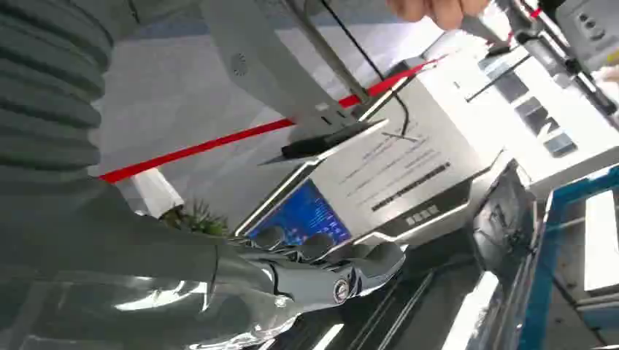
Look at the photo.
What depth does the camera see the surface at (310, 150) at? 1.15 m
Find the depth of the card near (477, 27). 2.93 m
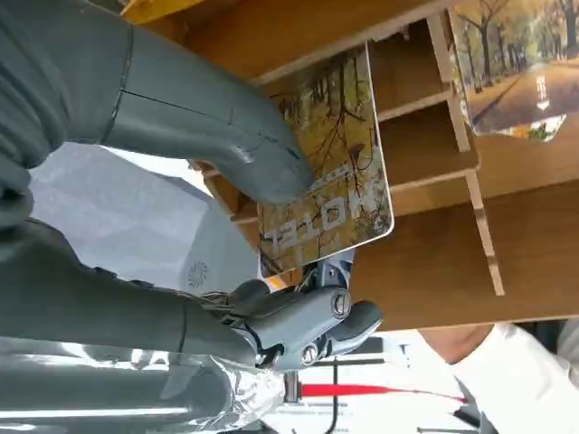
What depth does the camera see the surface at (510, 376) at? 0.55 m
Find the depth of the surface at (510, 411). 0.57 m
